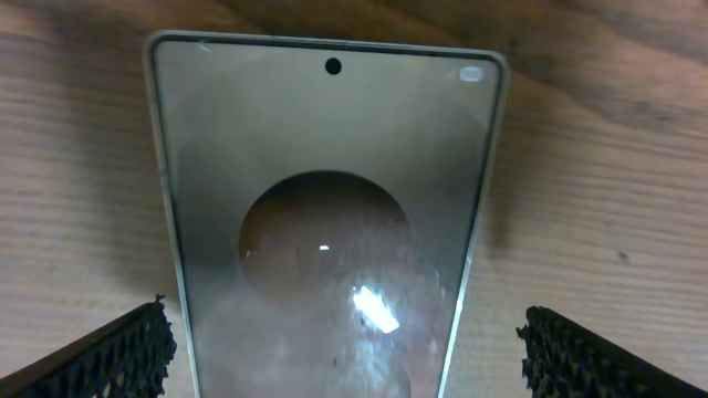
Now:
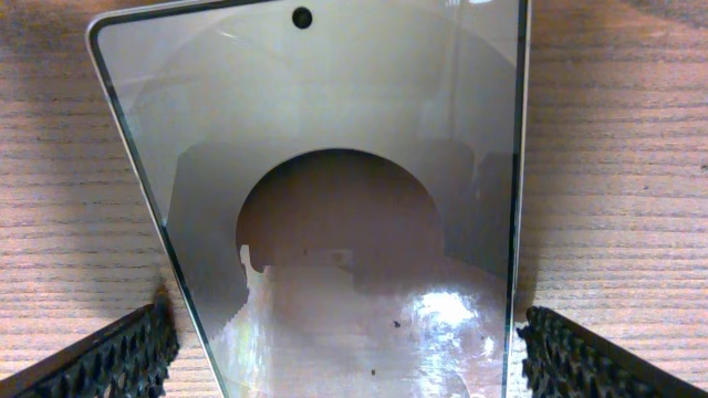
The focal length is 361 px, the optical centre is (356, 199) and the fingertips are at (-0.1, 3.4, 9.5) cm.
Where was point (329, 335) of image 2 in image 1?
[303, 326]
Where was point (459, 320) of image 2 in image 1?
[412, 324]
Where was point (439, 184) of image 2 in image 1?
[416, 211]
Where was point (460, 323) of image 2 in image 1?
[413, 327]
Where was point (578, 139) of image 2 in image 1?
[522, 191]
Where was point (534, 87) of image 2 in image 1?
[498, 147]
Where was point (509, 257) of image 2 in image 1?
[459, 276]
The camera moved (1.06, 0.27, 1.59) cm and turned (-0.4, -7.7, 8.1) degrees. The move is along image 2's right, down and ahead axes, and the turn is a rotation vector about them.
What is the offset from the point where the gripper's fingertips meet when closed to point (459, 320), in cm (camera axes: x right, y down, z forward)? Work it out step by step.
Same point in image 1: (412, 324)
Lens distortion: small
Without the rotation = (412, 324) rotated by (0.4, 7.7, -8.1) degrees = (480, 312)
Parallax in x = 480 - 459 = 21 px
Pixels from centre = 480 - 356 = 124 px
Depth = (focal length * move right - pixels from centre * move ahead) / parallax = (361 * 1.06 - 124 * 1.59) / 21 = (382.66 - 197.16) / 21 = 185.5 / 21 = 8.8 cm
Right of the camera = (x - centre x) * depth / focal length = (459 - 356) * 8.8 / 361 = 2.5 cm
Down from the camera = (y - centre y) * depth / focal length = (320 - 199) * 8.8 / 361 = 2.9 cm
From the fingertips = (right, down, depth) - fingertips = (2.5, 2.9, 8.8) - (-0.1, 3.4, 9.5) = (2.6, -0.5, -0.7) cm
Between the fingers? maybe
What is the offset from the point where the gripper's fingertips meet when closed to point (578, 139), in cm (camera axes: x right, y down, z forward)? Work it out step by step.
Same point in image 1: (522, 191)
Lens distortion: small
Without the rotation = (522, 191) rotated by (0.4, 7.7, -8.1) degrees = (582, 159)
Parallax in y = 159 - 139 = 20 px
Pixels from centre = 159 - 199 = -40 px
Depth = (focal length * move down - pixels from centre * move ahead) / parallax = (361 * 0.27 - (-40) * 1.59) / 20 = (97.47 - (-63.6)) / 20 = 161.07 / 20 = 8.1 cm
Right of the camera = (x - centre x) * depth / focal length = (578 - 356) * 8.1 / 361 = 5.0 cm
Down from the camera = (y - centre y) * depth / focal length = (139 - 199) * 8.1 / 361 = -1.3 cm
From the fingertips = (right, down, depth) - fingertips = (5.0, -1.3, 8.1) - (-0.1, 3.4, 9.5) = (5.1, -4.7, -1.4) cm
Between the fingers? no
